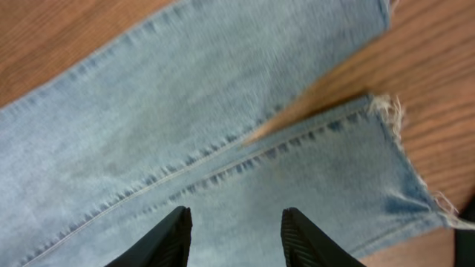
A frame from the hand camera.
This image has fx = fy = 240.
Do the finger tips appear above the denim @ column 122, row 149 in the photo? no
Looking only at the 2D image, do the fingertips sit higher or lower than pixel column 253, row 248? higher
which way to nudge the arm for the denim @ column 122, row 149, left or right left
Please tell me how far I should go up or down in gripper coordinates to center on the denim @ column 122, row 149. down by 1.9in
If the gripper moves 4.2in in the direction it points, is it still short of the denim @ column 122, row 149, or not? yes
